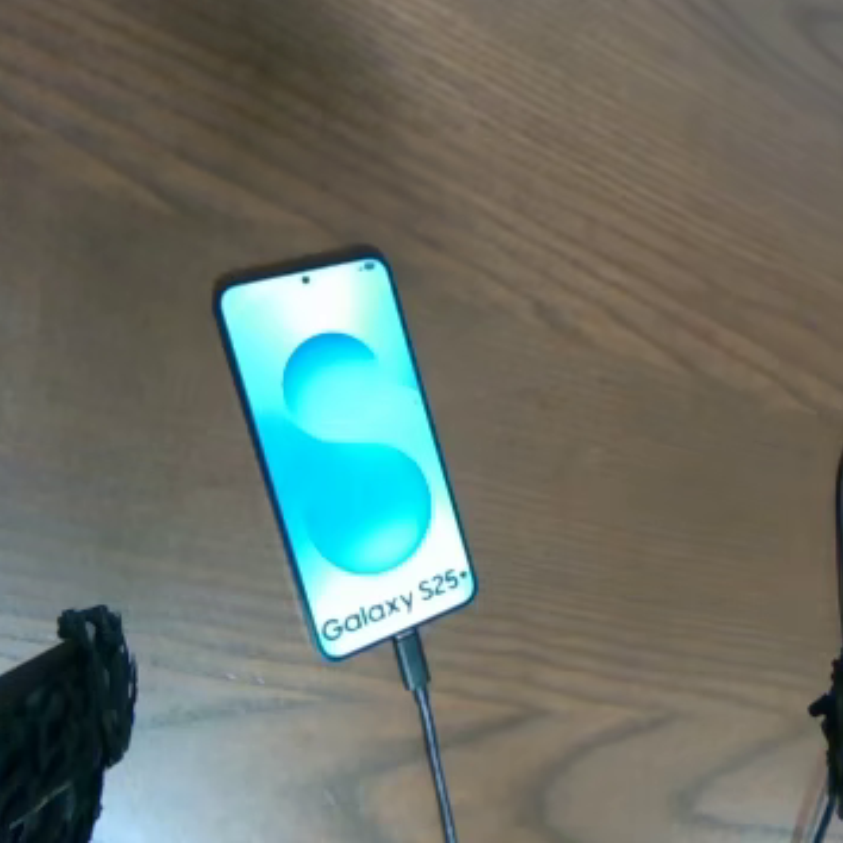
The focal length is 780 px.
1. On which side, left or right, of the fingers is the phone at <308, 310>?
Confirmed: left.
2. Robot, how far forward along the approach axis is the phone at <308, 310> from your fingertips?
22.7 cm from the fingertips.
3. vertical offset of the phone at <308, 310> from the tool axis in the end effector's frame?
Shift 2.7 cm down.
